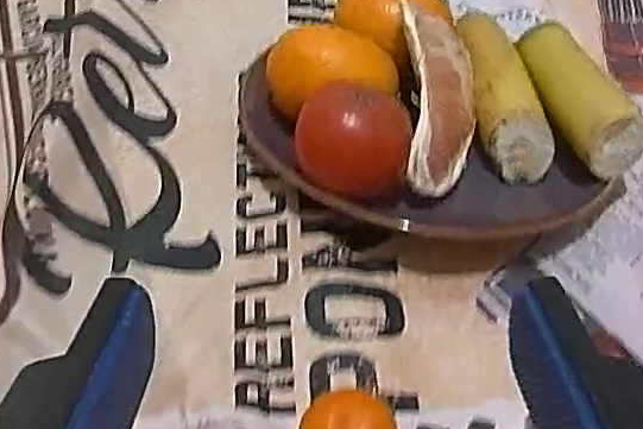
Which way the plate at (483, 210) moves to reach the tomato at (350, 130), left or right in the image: left.
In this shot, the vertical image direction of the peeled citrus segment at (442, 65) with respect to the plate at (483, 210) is up.
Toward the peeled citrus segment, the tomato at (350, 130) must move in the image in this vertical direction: up.
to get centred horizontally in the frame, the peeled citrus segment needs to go left.
